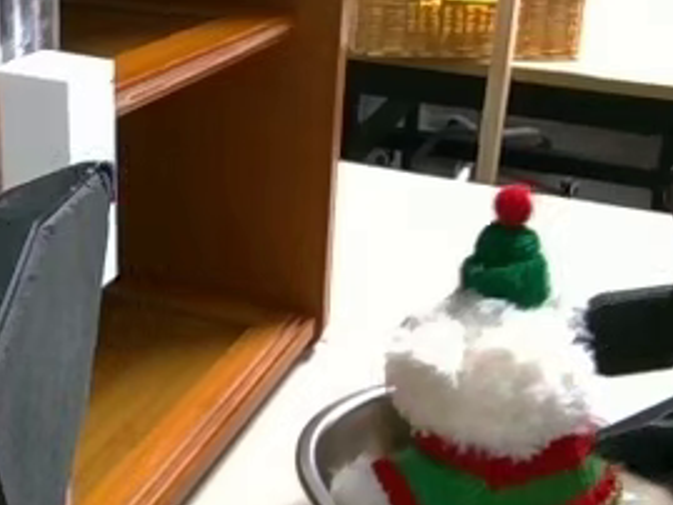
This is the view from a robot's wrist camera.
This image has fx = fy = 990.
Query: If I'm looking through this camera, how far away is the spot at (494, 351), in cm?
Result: About 34.3 cm.
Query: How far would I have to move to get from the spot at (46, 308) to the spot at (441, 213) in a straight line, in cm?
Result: About 65.6 cm.
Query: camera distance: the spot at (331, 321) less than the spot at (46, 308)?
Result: No.
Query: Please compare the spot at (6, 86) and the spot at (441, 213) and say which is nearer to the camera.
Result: The spot at (6, 86).
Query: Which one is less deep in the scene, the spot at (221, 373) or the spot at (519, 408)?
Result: The spot at (519, 408).
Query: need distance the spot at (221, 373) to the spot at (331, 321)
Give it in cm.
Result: About 10.7 cm.
